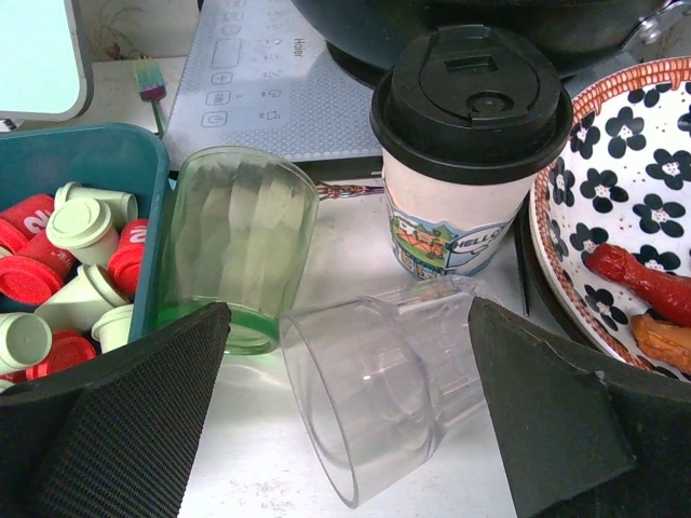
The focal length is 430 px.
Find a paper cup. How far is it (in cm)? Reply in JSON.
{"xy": [80, 227], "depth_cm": 24.0}
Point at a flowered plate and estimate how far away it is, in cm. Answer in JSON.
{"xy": [618, 186], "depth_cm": 24.4}
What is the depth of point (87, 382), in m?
0.08
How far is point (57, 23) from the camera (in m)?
0.27
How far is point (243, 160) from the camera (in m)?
0.22
